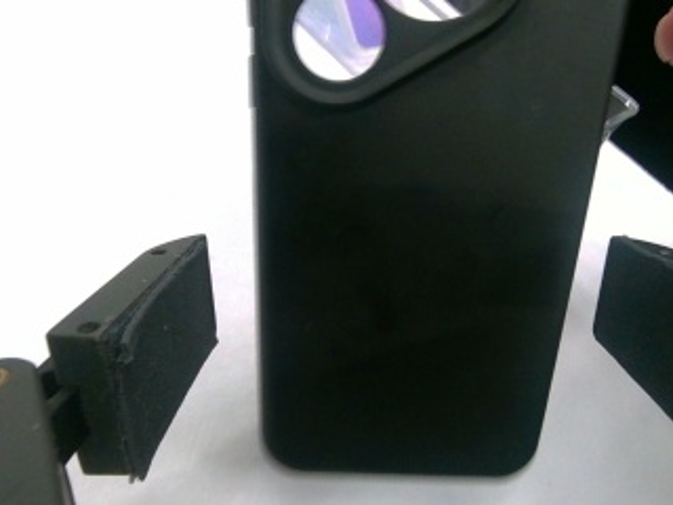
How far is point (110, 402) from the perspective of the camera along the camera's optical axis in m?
0.07

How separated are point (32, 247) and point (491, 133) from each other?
16.4 centimetres

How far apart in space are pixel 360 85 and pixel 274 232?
0.123 ft

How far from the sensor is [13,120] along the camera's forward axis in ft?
0.67

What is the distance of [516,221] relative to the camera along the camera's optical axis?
97mm

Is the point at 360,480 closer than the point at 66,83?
Yes

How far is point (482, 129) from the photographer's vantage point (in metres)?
0.10

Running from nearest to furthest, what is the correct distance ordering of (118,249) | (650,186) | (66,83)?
(118,249), (66,83), (650,186)

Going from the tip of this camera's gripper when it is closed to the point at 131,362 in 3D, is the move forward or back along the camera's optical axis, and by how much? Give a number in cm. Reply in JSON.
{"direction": "back", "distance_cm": 4.2}

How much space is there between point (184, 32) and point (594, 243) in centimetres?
30.2

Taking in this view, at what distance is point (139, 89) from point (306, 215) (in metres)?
0.18

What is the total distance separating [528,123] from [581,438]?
168 mm

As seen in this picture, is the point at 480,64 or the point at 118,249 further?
the point at 118,249

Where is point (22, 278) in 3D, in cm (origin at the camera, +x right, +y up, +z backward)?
(-10.9, -0.9, -16.2)

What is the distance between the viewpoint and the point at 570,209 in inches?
3.52

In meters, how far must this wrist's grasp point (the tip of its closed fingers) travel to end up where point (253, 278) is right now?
0.10

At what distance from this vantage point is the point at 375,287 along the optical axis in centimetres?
10.8

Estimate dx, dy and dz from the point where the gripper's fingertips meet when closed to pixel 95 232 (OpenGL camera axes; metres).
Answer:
(-0.109, 0.010, -0.072)

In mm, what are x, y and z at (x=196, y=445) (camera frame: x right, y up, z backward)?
(-45, -62, -148)

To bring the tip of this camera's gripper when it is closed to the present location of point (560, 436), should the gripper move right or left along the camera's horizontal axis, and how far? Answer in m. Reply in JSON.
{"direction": "right", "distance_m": 0.085}

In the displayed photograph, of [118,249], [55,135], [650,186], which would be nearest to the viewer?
[118,249]

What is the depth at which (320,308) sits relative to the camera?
110mm

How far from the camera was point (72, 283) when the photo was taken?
0.550 feet

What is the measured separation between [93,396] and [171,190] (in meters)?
0.16

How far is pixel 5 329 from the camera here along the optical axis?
5.94 inches

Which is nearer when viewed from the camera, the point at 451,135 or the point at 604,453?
the point at 451,135

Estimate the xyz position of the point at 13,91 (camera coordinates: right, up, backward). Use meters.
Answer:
(-0.147, 0.073, -0.214)
